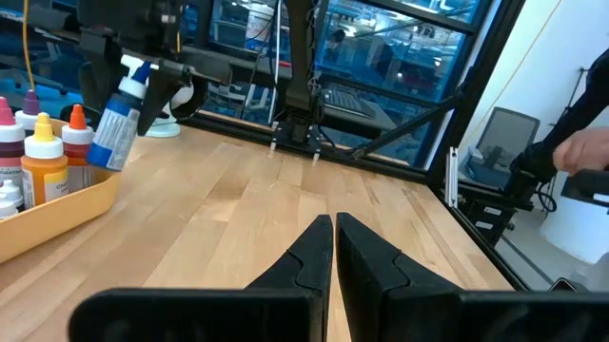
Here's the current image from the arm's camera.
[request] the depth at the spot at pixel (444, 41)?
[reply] 339.2 centimeters, roughly.
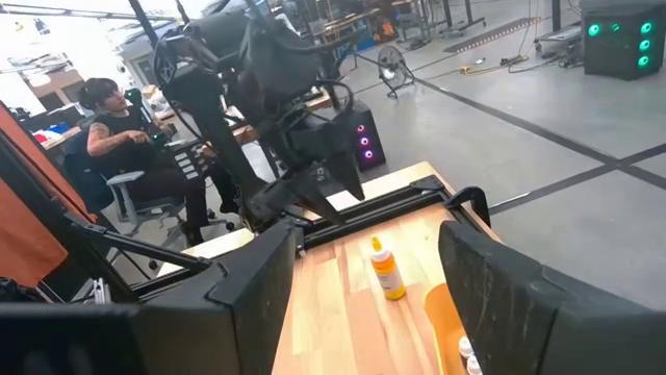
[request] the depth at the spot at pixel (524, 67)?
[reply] 409.3 centimeters, roughly.
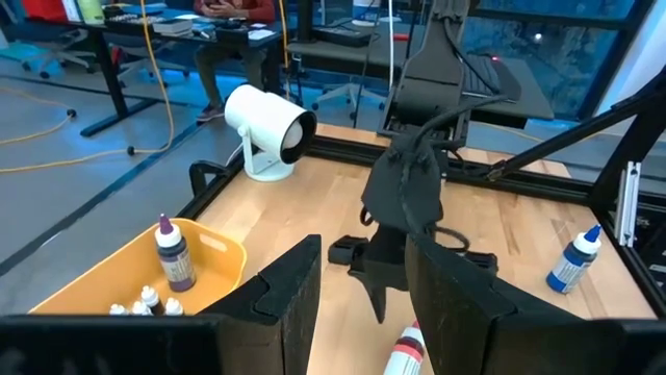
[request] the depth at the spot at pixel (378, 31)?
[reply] 123.8 centimeters, roughly.
